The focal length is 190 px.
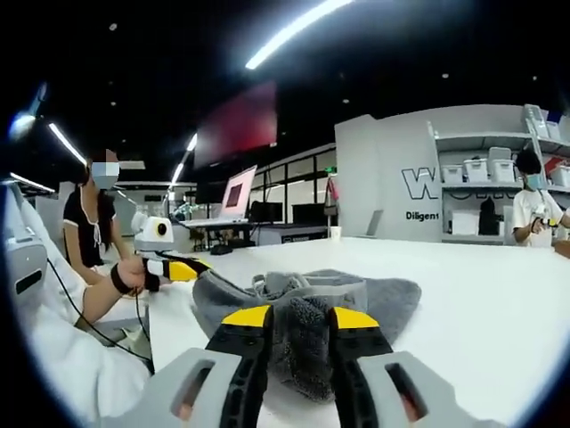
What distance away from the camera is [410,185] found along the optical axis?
92.34 inches

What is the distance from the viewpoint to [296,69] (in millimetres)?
1795

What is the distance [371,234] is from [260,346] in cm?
251.0

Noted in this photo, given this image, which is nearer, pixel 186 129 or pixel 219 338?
pixel 219 338

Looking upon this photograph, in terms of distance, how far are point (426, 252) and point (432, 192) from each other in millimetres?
2088

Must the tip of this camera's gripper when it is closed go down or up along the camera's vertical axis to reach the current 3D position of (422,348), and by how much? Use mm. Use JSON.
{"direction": "down", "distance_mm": 80}

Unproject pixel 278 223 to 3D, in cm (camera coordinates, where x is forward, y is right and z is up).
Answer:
(361.9, -33.0, -1.2)

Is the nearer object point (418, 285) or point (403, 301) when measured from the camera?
point (403, 301)

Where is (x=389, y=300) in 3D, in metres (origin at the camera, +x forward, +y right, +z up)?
(0.221, 0.130, -0.108)

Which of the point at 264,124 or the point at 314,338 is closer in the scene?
the point at 314,338

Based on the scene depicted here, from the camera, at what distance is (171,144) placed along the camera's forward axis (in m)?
3.38

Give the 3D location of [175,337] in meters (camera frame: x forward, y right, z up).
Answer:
(0.160, -0.144, -0.137)

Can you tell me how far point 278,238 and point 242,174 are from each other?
163.3 cm

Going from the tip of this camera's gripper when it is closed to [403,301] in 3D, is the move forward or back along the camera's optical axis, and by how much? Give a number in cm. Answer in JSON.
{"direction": "forward", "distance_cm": 8.6}

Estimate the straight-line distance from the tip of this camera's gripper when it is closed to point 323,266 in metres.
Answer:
0.41

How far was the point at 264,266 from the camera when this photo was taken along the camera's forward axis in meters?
0.53

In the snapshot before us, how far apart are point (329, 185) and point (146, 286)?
286.1 centimetres

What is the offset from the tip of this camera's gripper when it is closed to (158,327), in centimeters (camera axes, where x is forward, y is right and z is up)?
(4.1, -19.1, -8.2)

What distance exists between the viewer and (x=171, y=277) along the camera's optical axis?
0.763 feet

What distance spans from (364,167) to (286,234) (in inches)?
61.55

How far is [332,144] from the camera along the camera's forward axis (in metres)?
3.85

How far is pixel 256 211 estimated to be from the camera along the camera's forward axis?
10.365 ft

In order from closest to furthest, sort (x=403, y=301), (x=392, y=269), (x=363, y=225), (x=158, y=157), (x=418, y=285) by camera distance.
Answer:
(x=403, y=301), (x=418, y=285), (x=392, y=269), (x=363, y=225), (x=158, y=157)

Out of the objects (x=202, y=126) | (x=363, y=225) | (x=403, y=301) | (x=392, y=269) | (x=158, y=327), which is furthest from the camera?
(x=363, y=225)

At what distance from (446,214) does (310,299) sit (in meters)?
2.73

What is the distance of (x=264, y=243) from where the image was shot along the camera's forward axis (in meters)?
2.66

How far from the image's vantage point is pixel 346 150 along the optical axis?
2.89 meters
